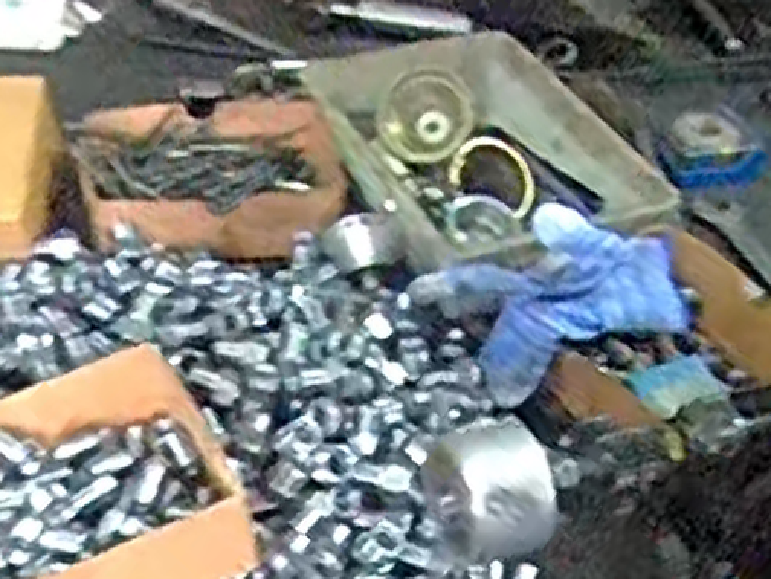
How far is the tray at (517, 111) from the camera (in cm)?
77.2
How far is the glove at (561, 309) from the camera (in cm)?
65.9
